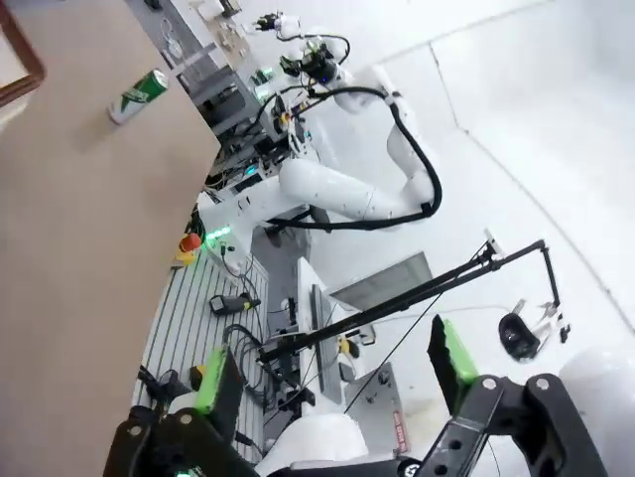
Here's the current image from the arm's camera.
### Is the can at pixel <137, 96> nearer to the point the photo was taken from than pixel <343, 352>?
Yes

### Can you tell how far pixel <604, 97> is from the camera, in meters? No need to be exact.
2.82 meters from the camera.

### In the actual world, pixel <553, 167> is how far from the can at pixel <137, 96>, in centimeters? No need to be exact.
Estimated: 329 centimeters.

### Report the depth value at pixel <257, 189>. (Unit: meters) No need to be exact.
I'd estimate 1.00 meters.

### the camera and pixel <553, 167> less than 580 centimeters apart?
Yes

